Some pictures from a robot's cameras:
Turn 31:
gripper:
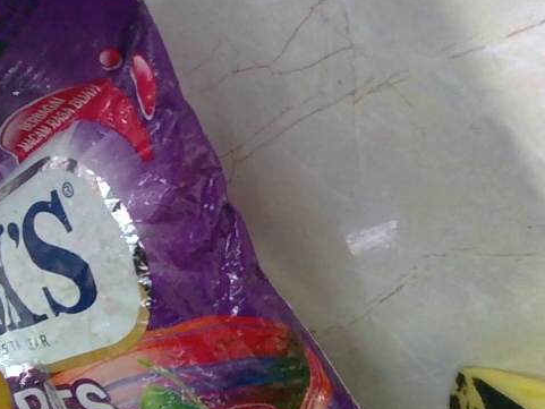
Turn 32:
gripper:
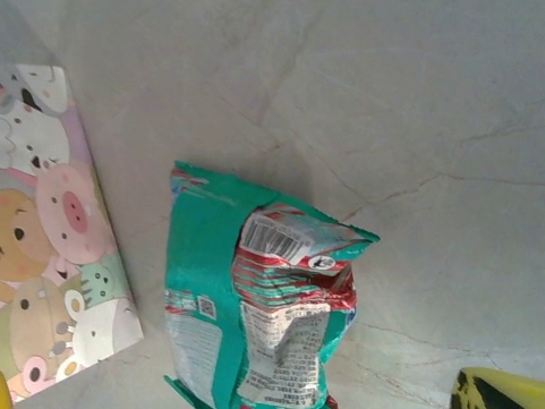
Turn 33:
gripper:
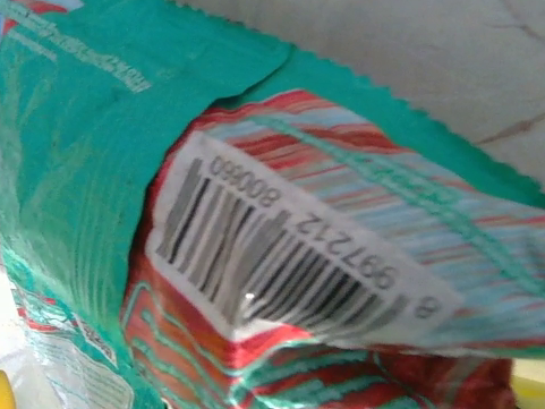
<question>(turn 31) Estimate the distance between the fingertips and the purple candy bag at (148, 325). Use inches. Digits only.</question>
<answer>1.3</answer>
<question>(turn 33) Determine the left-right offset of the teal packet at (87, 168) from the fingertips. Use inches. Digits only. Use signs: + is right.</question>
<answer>-0.9</answer>
